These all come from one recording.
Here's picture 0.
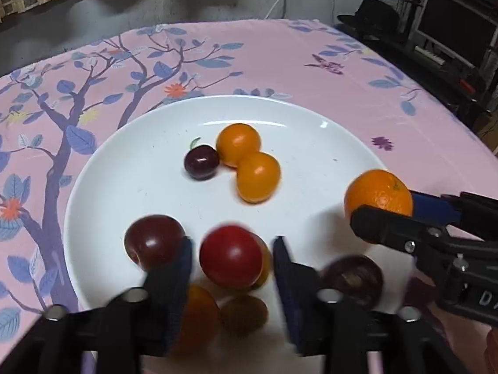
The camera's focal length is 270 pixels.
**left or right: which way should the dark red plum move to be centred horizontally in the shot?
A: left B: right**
B

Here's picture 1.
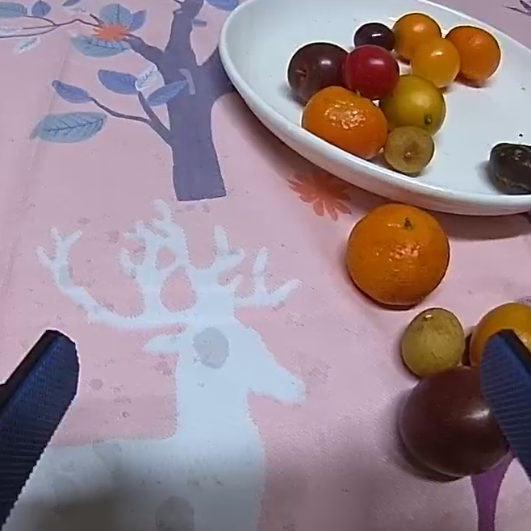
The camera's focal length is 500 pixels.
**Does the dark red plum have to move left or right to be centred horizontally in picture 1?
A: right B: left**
B

